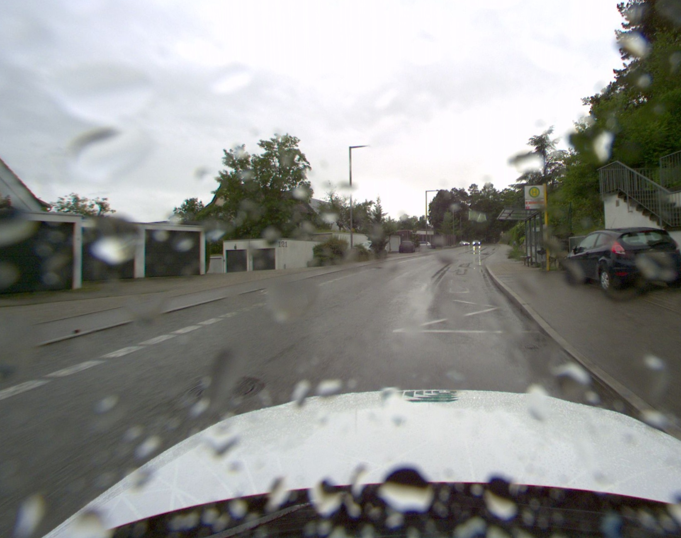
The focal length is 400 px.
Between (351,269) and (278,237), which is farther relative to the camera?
(278,237)

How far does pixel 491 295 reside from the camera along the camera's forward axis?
10.3 meters

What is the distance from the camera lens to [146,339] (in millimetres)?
6952

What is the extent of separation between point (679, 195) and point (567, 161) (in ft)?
23.9

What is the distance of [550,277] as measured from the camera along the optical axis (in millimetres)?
11824

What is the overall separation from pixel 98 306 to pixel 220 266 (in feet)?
83.8

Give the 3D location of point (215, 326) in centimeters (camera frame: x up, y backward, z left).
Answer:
(-96, -779, 210)

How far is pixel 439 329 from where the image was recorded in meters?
6.75

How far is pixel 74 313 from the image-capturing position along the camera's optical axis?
952 cm

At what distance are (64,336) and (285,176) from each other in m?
33.2

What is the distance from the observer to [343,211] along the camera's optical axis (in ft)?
152

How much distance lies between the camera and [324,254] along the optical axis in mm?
27195

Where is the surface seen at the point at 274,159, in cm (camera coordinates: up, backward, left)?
(1041, -3950, 592)

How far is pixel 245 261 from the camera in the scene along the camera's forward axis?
111ft

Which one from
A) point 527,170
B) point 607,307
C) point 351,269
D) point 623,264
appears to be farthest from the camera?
point 527,170

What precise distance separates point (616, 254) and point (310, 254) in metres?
27.7

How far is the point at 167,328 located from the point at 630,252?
9195mm

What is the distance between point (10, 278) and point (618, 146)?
71.8ft

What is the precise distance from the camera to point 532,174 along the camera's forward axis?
5030 centimetres

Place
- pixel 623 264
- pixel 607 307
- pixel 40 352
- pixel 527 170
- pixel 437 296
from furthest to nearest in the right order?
pixel 527 170 > pixel 437 296 > pixel 623 264 > pixel 607 307 > pixel 40 352

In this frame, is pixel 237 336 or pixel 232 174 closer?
pixel 237 336

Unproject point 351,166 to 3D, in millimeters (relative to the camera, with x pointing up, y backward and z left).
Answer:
(7092, -28076, -966)

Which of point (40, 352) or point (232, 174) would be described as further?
point (232, 174)
